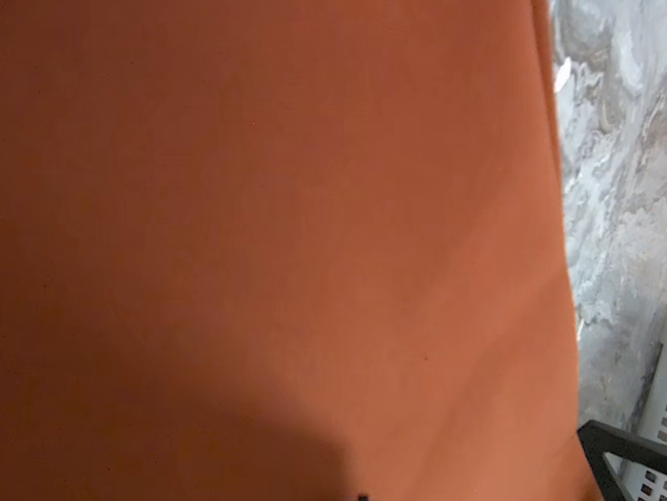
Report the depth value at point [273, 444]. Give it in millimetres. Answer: ~83mm
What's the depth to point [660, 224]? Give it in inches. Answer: ~11.5in
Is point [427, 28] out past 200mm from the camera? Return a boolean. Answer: false
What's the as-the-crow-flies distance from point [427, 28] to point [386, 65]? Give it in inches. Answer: ~0.4in
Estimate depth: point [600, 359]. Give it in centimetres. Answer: ~26.0cm
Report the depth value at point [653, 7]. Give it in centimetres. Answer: ~18.4cm
